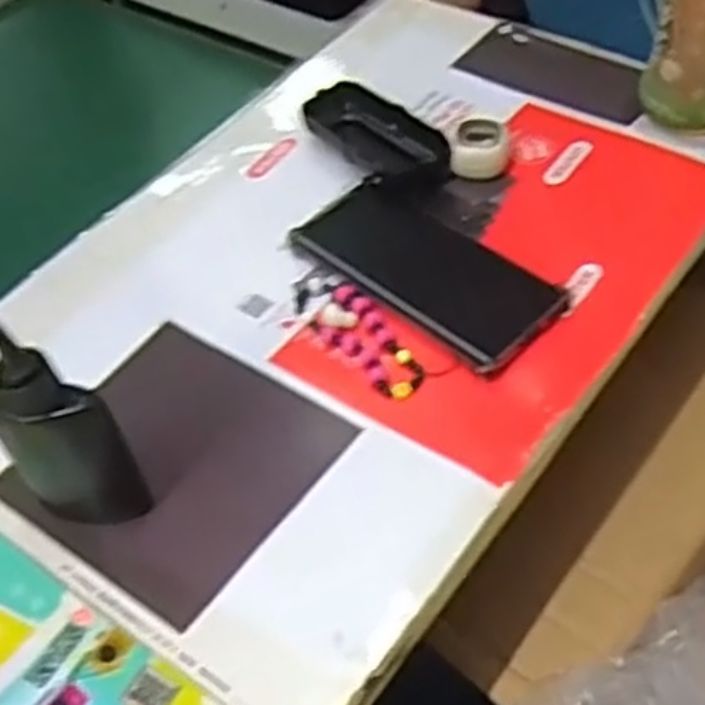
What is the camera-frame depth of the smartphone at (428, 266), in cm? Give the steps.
Edge pixels: (334, 202), (533, 339)
Actual size across the line of sight: about 14.6 cm
Apparent size = sqrt((533 - 334)^2 + (339 - 202)^2) = 242 px
Focal length: about 1000 px
Depth = focal length * actual size / apparent size = 1000 * 14.6 / 242 = 60.3 cm
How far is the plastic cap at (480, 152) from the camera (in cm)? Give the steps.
Edge pixels: (449, 148), (512, 148)
Actual size across the line of sight: about 4.1 cm
Apparent size = 512 - 449 = 63 px
Depth = focal length * actual size / apparent size = 1000 * 4.1 / 63 = 65.1 cm
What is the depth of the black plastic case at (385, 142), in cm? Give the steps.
Edge pixels: (314, 95), (445, 180)
Actual size across the line of sight: about 10.5 cm
Apparent size = sqrt((445 - 314)^2 + (180 - 95)^2) = 156 px
Depth = focal length * actual size / apparent size = 1000 * 10.5 / 156 = 67.3 cm
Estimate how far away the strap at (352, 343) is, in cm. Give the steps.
Edge pixels: (305, 277), (417, 389)
Actual size across the line of sight: about 9.1 cm
Apparent size = sqrt((417 - 305)^2 + (389 - 277)^2) = 158 px
Depth = focal length * actual size / apparent size = 1000 * 9.1 / 158 = 57.6 cm
